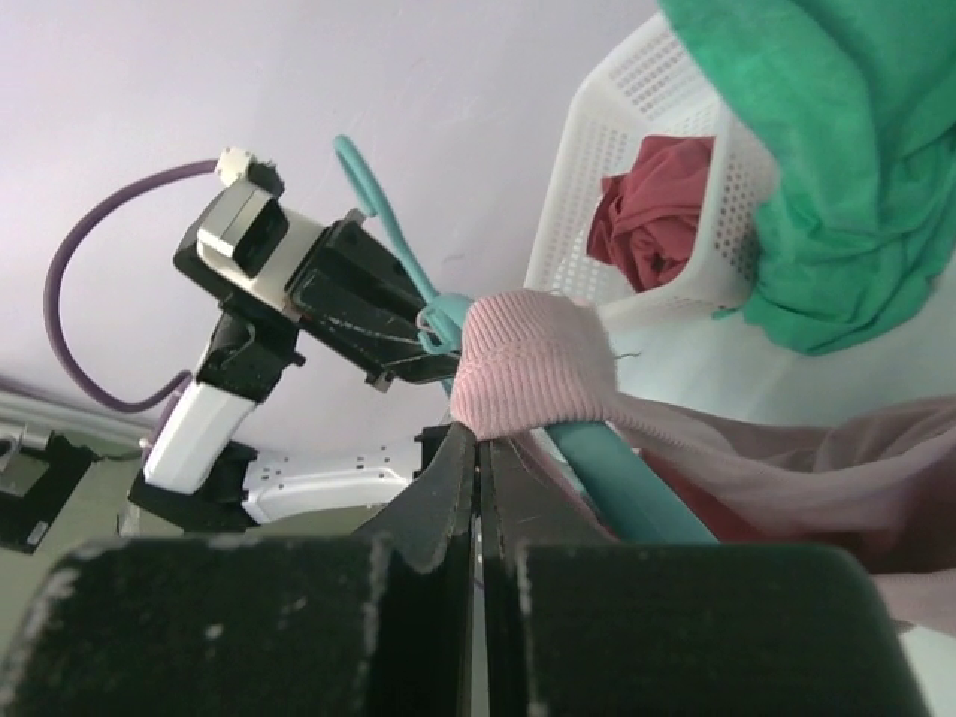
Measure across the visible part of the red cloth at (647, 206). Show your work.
Physical size ~ 15.0 cm
Edges: (631, 285), (663, 136)
Apparent size = sqrt((663 - 631)**2 + (285 - 136)**2) = 152 px
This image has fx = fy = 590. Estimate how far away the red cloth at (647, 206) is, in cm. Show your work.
Depth = focal length * physical size / apparent size = 590 * 15.0 / 152 = 58.2 cm
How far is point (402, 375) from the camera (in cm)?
38.2
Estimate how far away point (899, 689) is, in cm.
3.0
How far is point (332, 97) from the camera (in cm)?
71.7
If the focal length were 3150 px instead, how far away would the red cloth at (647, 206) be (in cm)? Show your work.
Depth = focal length * physical size / apparent size = 3150 * 15.0 / 152 = 310.9 cm
